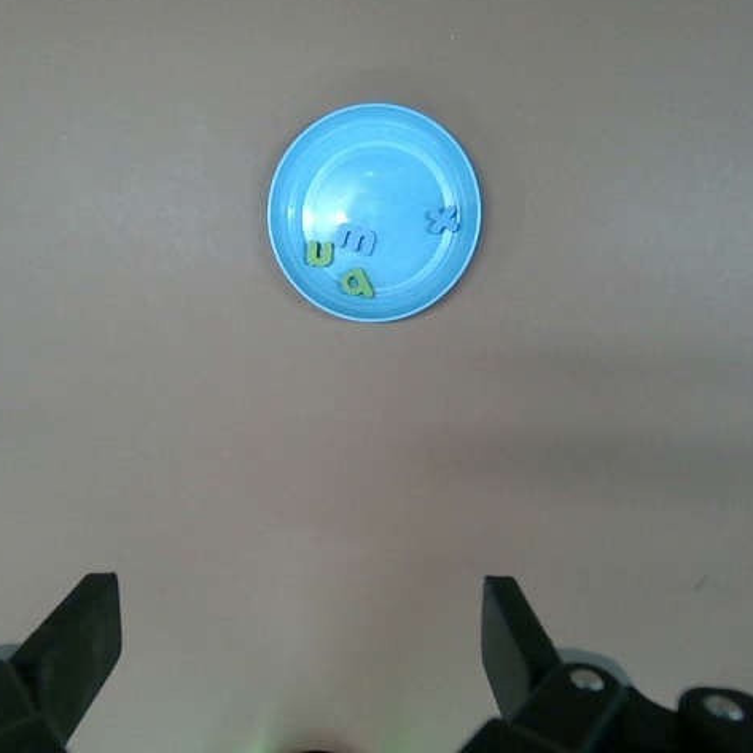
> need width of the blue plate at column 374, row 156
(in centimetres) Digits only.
20.1
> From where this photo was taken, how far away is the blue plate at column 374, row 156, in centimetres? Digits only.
58.3
